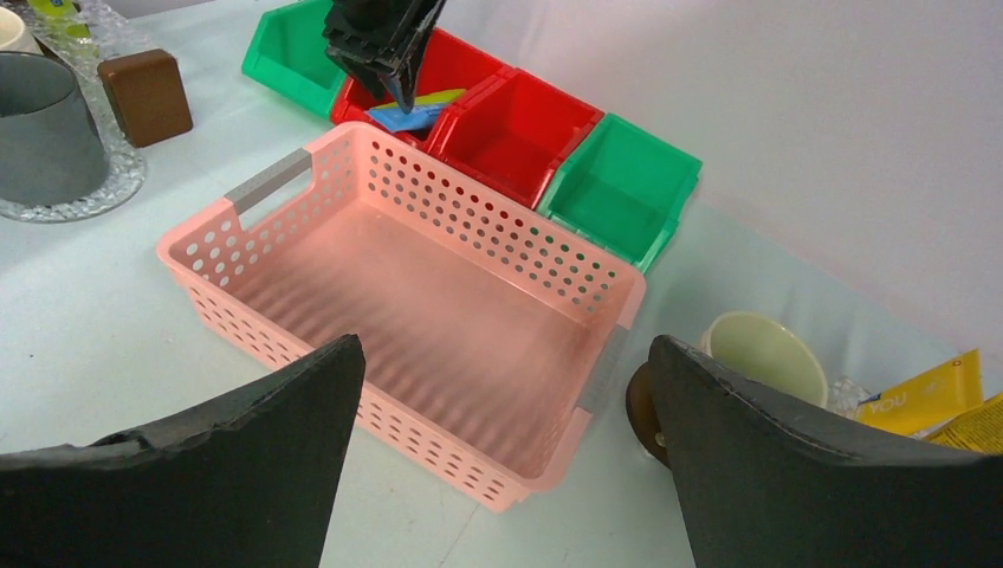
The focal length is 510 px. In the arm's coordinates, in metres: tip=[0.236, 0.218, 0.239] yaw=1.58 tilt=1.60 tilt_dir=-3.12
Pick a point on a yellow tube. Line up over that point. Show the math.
Yellow tube: pixel (938, 395)
Going straight down, the gripper lands at: (437, 549)
Offset right in the image ≈ 0.272 m
Offset up in the image ≈ 0.060 m
Image right, in the arm's axes = (cos(yaw), sin(yaw)) = (cos(1.58), sin(1.58)) = (-0.009, 1.000)
Image up, in the arm's axes = (-sin(yaw), cos(yaw)) = (-1.000, -0.009)
Move = offset right × image right + offset up × image up = 0.272 × (-0.009, 1.000) + 0.060 × (-1.000, -0.009) = (-0.062, 0.271) m
Goal = tip + move = (0.236, 0.218) + (-0.062, 0.271) = (0.174, 0.489) m
Length of the move = √((-0.062)² + 0.271²) = 0.278 m
Lined up to begin with (within 0.02 m)? 0.278 ≥ 0.02, so no
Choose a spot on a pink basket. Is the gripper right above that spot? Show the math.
Pink basket: pixel (399, 257)
Going straight down, the gripper lands at: (437, 549)
Offset right in the image ≈ -0.058 m
Offset up in the image ≈ 0.241 m
Image right, in the arm's axes = (cos(yaw), sin(yaw)) = (cos(1.58), sin(1.58)) = (-0.009, 1.000)
Image up, in the arm's axes = (-sin(yaw), cos(yaw)) = (-1.000, -0.009)
Move = offset right × image right + offset up × image up = -0.058 × (-0.009, 1.000) + 0.241 × (-1.000, -0.009) = (-0.240, -0.060) m
Goal = tip + move = (0.236, 0.218) + (-0.240, -0.060) = (-0.004, 0.158) m
Length of the move = √((-0.240)² + (-0.060)²) = 0.247 m
Lined up (within 0.02 m)? 0.247 ≥ 0.02, so no
